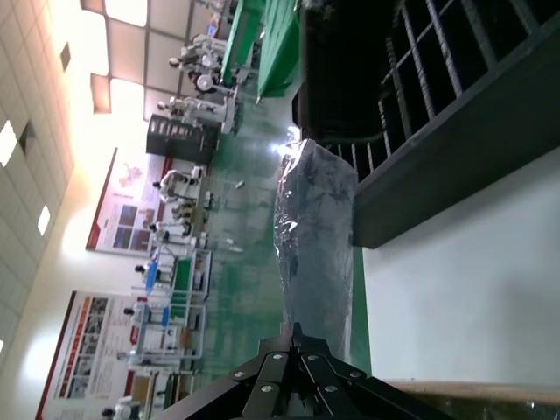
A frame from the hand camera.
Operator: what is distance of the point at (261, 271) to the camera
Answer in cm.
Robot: Around 376.5 centimeters.
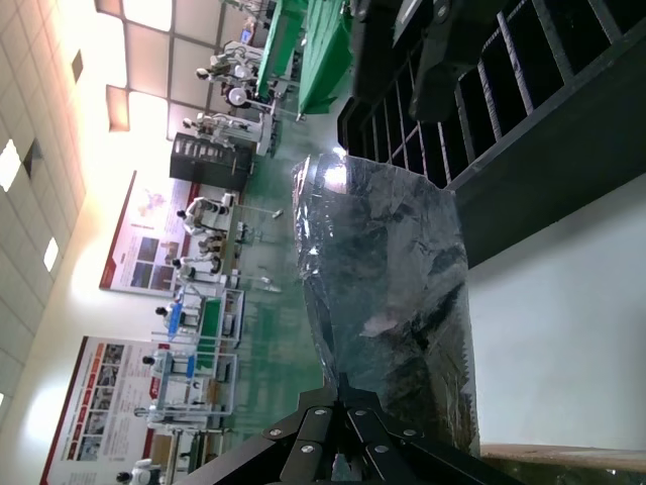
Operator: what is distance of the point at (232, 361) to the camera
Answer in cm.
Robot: Around 621.4 centimeters.
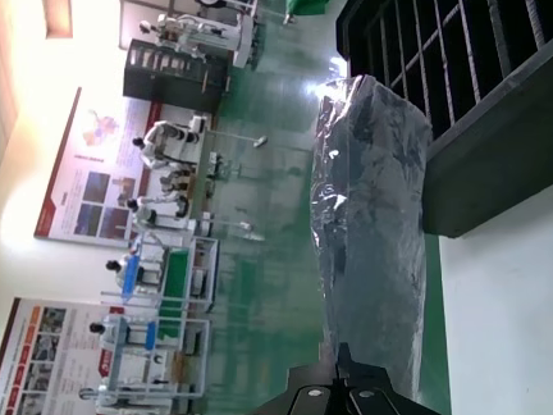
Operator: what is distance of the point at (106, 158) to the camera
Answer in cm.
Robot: Around 780.5 centimeters.
